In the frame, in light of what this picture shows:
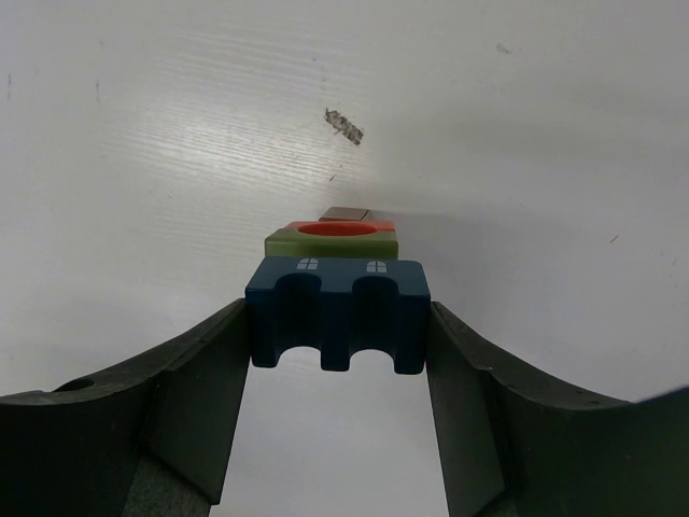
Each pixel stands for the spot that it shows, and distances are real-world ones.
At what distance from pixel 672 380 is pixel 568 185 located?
0.17 m

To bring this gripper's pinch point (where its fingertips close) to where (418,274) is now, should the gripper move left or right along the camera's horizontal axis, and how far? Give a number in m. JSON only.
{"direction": "right", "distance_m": 0.028}

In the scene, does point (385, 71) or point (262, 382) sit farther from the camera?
point (262, 382)

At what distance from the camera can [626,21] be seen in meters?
0.27

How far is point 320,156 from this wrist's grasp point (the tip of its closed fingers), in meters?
0.17

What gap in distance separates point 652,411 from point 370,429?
0.33m

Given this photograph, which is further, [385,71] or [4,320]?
[4,320]

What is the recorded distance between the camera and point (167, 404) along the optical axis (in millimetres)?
81

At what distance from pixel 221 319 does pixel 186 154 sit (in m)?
0.22

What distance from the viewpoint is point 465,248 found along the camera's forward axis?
0.30m

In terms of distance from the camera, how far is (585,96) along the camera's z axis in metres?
0.28

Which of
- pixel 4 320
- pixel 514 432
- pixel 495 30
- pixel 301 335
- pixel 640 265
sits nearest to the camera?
pixel 514 432

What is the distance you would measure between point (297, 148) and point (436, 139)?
0.315 feet

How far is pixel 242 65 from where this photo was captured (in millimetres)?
285

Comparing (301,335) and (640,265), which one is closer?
(301,335)

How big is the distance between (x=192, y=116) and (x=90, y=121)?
7.4 cm

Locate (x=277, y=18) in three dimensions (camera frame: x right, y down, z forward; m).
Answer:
(-0.051, -0.156, 0.277)

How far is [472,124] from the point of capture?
28.6 cm

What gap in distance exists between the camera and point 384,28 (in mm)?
275

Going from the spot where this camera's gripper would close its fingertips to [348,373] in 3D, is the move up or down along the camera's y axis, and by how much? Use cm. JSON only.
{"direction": "down", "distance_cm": 7.3}

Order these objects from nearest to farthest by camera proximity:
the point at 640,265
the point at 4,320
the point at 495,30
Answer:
the point at 495,30, the point at 640,265, the point at 4,320

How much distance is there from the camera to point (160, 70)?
0.29 m

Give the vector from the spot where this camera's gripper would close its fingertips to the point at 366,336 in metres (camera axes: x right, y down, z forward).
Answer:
(0.010, 0.010, 0.000)

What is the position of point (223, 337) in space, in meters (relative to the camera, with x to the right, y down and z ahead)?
(-0.035, 0.022, 0.113)

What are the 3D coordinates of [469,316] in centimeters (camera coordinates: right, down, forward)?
(8.6, 4.5, 31.5)

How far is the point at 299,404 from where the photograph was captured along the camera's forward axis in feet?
1.11

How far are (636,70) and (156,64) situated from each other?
32.1cm
